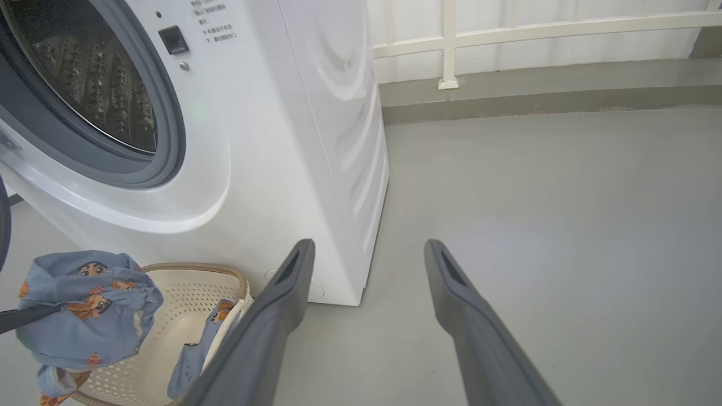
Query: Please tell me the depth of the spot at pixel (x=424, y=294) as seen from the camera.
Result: Roughly 0.51 m from the viewpoint.
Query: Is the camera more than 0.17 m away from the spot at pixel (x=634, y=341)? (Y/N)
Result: Y
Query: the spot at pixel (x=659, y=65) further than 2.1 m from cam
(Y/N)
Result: N
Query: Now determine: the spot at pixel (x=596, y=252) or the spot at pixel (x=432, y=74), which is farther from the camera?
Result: The spot at pixel (x=432, y=74).
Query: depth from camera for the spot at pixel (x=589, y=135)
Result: Estimated at 0.79 m.
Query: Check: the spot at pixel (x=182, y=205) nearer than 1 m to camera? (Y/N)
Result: Y
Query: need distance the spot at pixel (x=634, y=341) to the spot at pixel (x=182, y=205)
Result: Best guess: 0.69 m.
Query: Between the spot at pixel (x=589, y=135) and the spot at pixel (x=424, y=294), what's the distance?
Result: 0.71 m or so.
